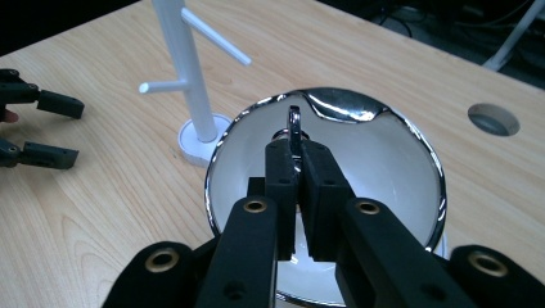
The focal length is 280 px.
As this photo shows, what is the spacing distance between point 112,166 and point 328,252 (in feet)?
0.869

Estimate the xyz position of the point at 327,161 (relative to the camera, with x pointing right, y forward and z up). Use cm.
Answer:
(1.9, 9.4, -0.2)

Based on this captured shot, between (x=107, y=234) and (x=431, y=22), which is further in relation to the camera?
(x=431, y=22)

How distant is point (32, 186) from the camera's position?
0.871 feet

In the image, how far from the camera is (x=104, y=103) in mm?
335

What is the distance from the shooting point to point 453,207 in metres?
0.239

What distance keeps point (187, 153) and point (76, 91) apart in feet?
0.662

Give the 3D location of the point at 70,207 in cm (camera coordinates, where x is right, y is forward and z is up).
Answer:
(-18.3, 25.2, -4.9)

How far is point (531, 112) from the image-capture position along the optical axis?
301 mm

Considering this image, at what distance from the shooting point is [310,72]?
0.354 metres

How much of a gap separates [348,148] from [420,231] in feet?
0.234

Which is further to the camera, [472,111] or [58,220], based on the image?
[472,111]

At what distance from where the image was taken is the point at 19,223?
24.3 cm

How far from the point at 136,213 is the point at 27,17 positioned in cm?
72.3

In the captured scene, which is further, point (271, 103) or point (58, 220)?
point (58, 220)

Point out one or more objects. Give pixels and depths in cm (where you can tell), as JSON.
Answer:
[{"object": "shiny bowl", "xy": [411, 137], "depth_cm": 15.2}, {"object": "small metal ring", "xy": [294, 126]}]

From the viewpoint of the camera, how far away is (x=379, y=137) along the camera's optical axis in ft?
0.563

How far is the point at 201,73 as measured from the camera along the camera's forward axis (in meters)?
0.222
